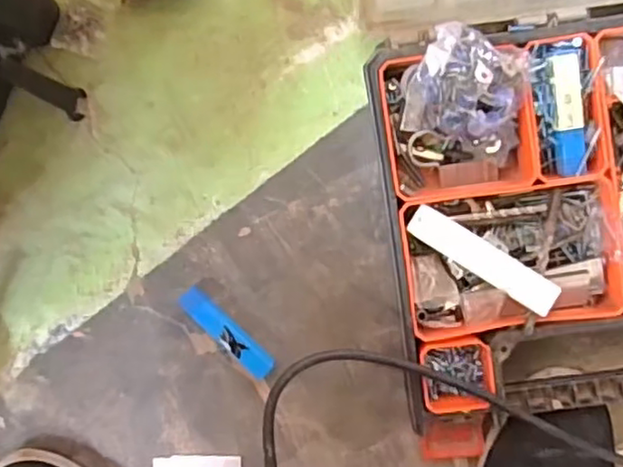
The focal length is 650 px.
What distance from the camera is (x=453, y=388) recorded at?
0.53m

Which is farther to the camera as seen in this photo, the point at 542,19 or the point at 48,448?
the point at 48,448

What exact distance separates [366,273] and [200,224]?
14.8cm

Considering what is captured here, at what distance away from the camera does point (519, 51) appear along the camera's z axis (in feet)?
1.58

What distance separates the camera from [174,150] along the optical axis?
547 mm

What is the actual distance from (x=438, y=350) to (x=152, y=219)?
26.0 centimetres

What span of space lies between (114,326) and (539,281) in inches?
13.79

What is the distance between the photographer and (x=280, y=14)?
53.4cm

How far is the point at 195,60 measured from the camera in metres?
0.54

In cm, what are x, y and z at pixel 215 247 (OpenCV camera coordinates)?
(-8.3, 1.0, 55.6)

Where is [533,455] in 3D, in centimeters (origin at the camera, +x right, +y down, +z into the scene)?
(17.6, 17.6, 53.8)

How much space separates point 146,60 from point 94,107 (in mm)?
60

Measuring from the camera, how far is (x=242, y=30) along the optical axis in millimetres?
535

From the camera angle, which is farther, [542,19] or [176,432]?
[176,432]

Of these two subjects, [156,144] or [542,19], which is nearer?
[542,19]

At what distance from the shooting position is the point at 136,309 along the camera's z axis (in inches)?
22.12

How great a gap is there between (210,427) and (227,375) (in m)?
0.05

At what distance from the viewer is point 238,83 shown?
0.54m

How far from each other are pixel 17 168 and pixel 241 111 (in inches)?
7.85

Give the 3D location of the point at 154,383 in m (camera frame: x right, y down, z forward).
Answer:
(-0.137, 0.128, 0.569)

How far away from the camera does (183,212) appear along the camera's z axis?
0.55 metres
